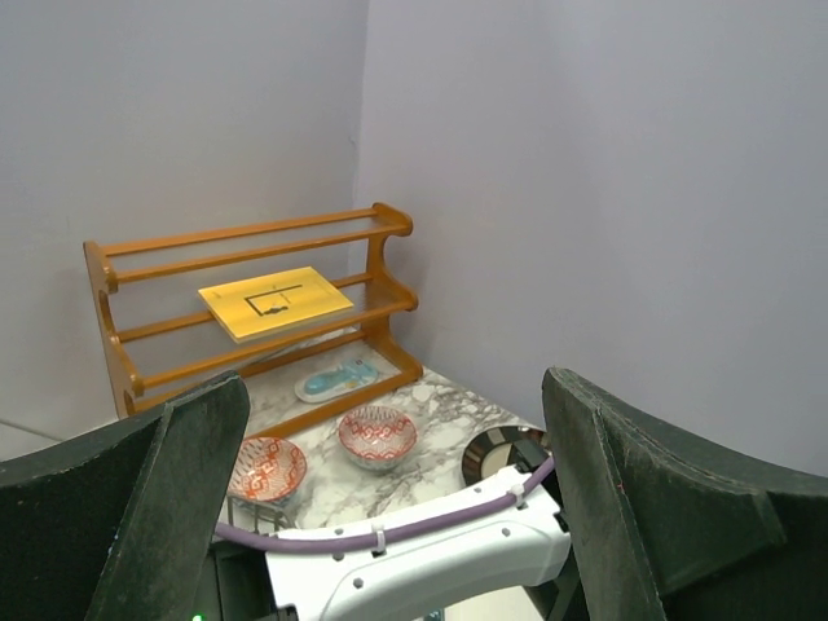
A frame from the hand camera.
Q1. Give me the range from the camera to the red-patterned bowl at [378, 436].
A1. 82.8 cm

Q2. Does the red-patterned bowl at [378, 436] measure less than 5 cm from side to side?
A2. no

